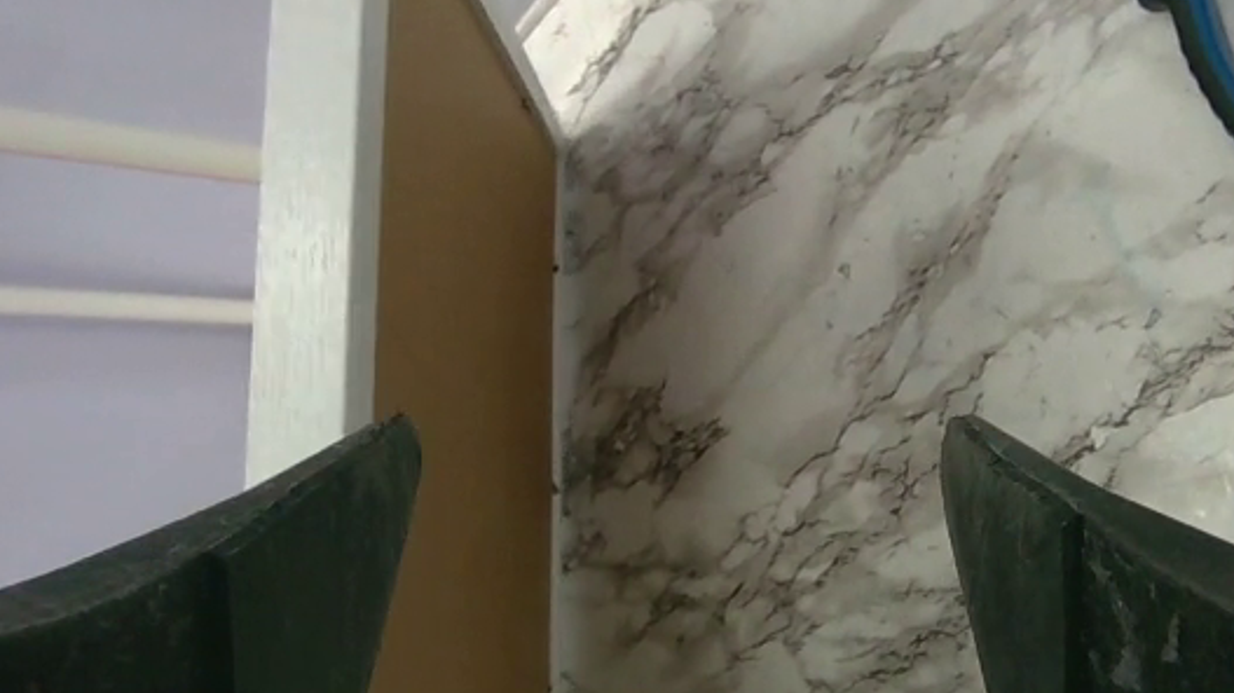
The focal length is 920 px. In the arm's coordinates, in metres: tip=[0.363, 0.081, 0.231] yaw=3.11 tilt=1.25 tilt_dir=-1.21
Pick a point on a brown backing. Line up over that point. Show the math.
Brown backing: pixel (455, 359)
Going straight down, the gripper lands at: (1217, 462)
Error right in the image ≈ -0.206 m
Error up in the image ≈ 0.046 m
Image right, in the arm's axes = (cos(yaw), sin(yaw)) = (cos(3.11), sin(3.11)) = (-1.000, 0.032)
Image up, in the arm's axes = (-sin(yaw), cos(yaw)) = (-0.032, -1.000)
Move = error right × image right + error up × image up = -0.206 × (-1.000, 0.032) + 0.046 × (-0.032, -1.000) = (0.205, -0.053) m
Target = tip + move = (0.363, 0.081) + (0.205, -0.053) = (0.568, 0.028) m
Length of the move = √(0.205² + (-0.053)²) = 0.212 m
Already lined up (within 0.02 m)? 0.212 ≥ 0.02, so no
